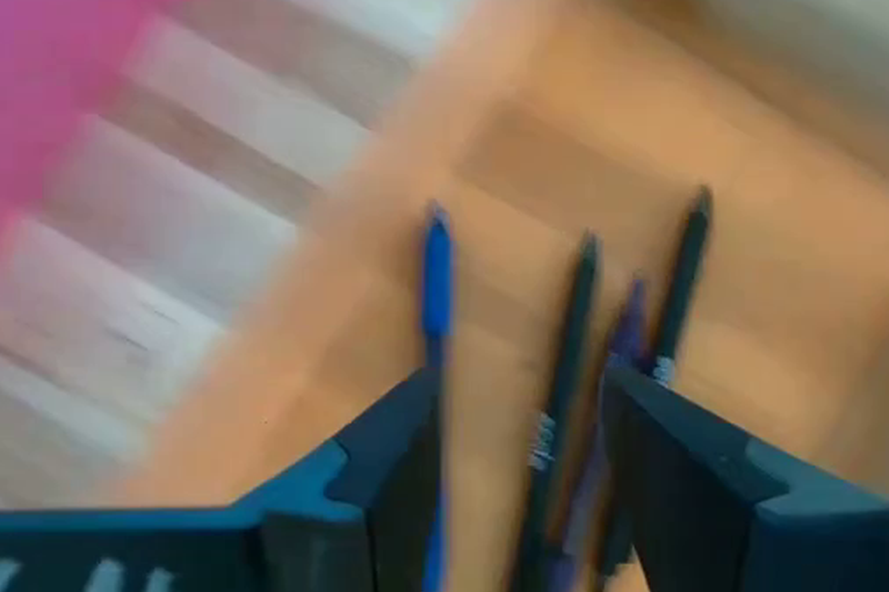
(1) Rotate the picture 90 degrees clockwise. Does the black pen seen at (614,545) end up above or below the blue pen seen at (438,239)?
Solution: Below
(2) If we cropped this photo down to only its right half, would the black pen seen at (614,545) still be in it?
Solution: Yes
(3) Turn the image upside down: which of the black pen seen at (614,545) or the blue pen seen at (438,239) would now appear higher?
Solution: The black pen
